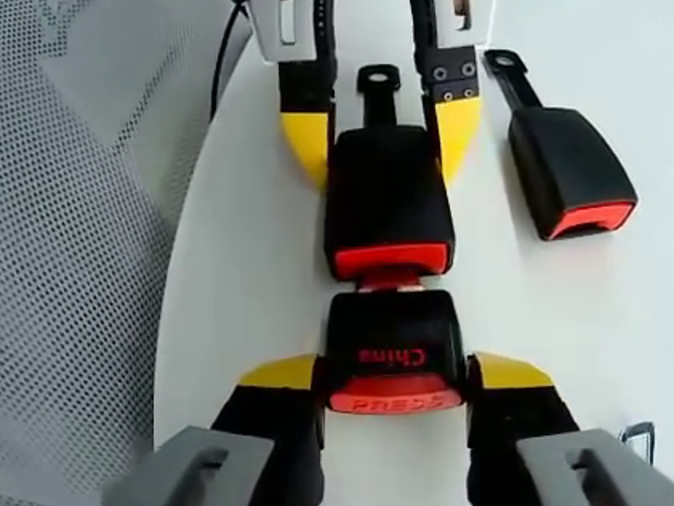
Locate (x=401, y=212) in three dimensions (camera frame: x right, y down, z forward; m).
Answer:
(0.025, -0.016, 0.129)

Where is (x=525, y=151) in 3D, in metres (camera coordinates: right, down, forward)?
(0.092, -0.049, 0.143)

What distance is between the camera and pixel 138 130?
0.573ft

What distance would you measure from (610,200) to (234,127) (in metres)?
0.219

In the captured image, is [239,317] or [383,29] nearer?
[239,317]

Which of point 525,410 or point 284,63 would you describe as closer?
point 525,410

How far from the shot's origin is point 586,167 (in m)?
0.121

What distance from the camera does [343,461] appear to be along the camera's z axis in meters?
0.117

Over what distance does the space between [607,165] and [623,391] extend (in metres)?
0.108

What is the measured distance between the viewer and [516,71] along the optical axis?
0.589ft

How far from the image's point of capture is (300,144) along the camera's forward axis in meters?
0.144

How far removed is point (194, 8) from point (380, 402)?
292 millimetres

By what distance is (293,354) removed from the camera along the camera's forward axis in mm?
139

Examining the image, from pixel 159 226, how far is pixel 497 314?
0.611 ft

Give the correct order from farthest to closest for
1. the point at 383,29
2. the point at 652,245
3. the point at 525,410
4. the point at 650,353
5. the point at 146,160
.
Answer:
the point at 383,29, the point at 146,160, the point at 652,245, the point at 650,353, the point at 525,410

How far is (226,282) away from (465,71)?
14.4 cm

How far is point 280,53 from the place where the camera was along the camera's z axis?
0.115 metres

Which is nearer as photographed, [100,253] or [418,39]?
[418,39]

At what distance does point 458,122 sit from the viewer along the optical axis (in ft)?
0.436

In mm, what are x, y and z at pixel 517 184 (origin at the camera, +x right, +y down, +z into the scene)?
(93, -34, 155)

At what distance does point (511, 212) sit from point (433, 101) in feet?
0.222

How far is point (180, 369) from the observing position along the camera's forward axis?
143 mm

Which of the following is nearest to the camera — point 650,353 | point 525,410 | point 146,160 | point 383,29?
point 525,410
